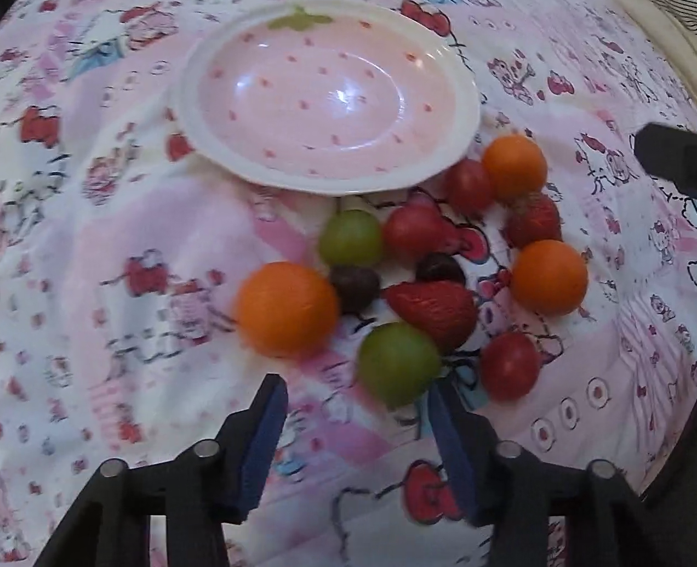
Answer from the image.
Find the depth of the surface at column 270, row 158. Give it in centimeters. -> 18.2 cm
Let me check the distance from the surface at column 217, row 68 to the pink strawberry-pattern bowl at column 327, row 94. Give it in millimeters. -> 81 mm
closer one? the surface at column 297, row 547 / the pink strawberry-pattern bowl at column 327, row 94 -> the surface at column 297, row 547
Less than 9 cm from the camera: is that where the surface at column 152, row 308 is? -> no
